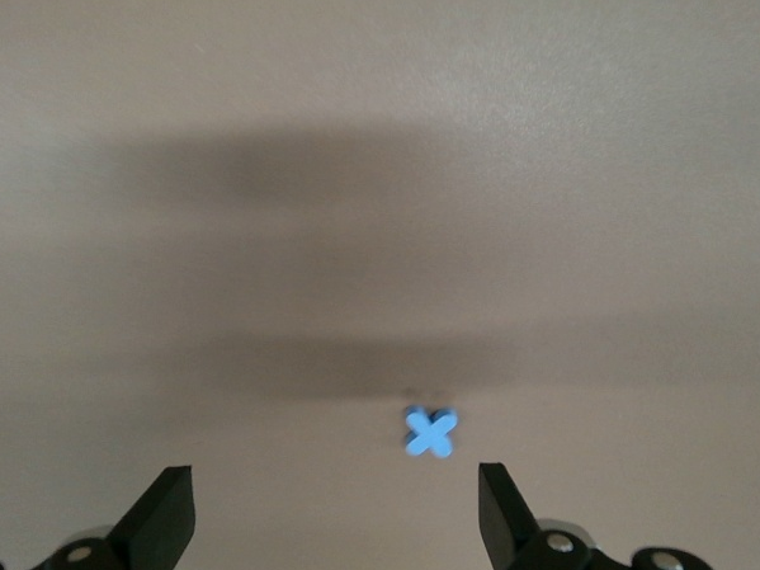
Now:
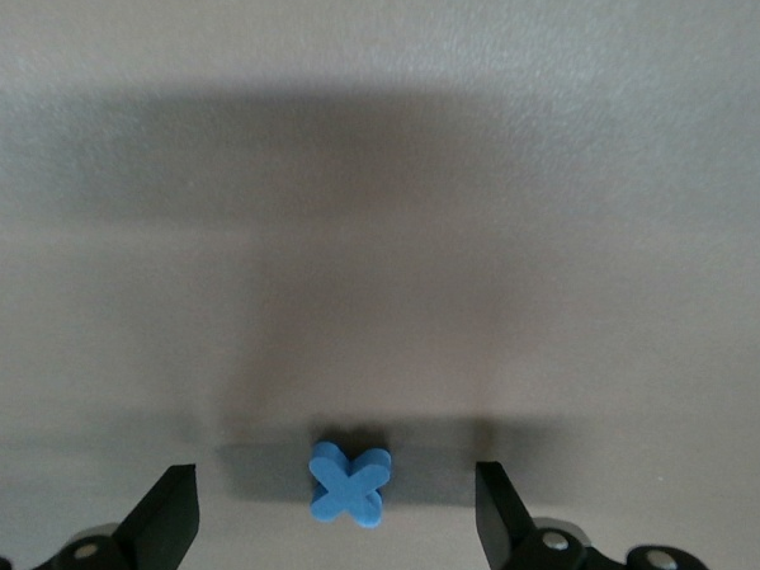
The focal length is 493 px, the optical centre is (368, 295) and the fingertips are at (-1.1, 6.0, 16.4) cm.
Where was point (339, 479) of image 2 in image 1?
[424, 427]
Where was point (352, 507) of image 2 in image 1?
[433, 443]
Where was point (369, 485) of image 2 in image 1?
[443, 429]
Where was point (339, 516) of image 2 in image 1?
[423, 452]
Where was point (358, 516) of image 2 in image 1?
[437, 448]
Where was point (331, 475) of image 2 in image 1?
[420, 425]
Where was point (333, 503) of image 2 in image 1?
[421, 442]
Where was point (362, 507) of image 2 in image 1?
[440, 443]
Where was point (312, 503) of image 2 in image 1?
[409, 442]
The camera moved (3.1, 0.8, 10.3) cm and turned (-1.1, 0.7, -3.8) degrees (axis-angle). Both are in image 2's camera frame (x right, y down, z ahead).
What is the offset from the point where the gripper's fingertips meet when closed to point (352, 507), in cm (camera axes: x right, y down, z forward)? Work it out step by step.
Match in image 1: (433, 443)
Lens distortion: small
Corrected for the turn = (433, 443) rotated by (1.1, -0.7, 3.8) degrees = (417, 436)
Shift in y = 436 − 507 = -71 px
Pixels from centre = 436 − 295 = 141 px
Depth = (focal length × move down − pixels from centre × move ahead) / shift = (493 × 0.8 − 141 × 10.3) / (-71) = (394.4 − 1452.3) / (-71) = -1057.9 / (-71) = 14.9 cm
Right of the camera = (x − centre x) × depth / focal length = (352 − 368) × 14.9 / 493 = -0.5 cm
Down from the camera = (y − centre y) × depth / focal length = (507 − 295) × 14.9 / 493 = 6.4 cm
From the fingertips = (right, down, depth) − fingertips = (-0.5, 6.4, 14.9) − (-1.1, 6.0, 16.4) = (0.6, 0.4, -1.5) cm
Is that point where the fingertips would close? yes
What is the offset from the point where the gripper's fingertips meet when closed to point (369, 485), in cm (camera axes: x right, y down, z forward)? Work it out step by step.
Match in image 1: (443, 429)
Lens distortion: small
Corrected for the turn = (443, 429) rotated by (1.1, -0.7, 3.8) degrees = (428, 423)
Shift in y = 423 − 485 = -62 px
Pixels from centre = 423 − 295 = 128 px
Depth = (focal length × move down − pixels from centre × move ahead) / shift = (493 × 0.8 − 128 × 10.3) / (-62) = (394.4 − 1318.4) / (-62) = -924 / (-62) = 14.9 cm
Right of the camera = (x − centre x) × depth / focal length = (369 − 368) × 14.9 / 493 = 0.0 cm
Down from the camera = (y − centre y) × depth / focal length = (485 − 295) × 14.9 / 493 = 5.7 cm
From the fingertips = (right, down, depth) − fingertips = (0.0, 5.7, 14.9) − (-1.1, 6.0, 16.4) = (1.1, -0.3, -1.5) cm
Is that point where the fingertips would close? yes
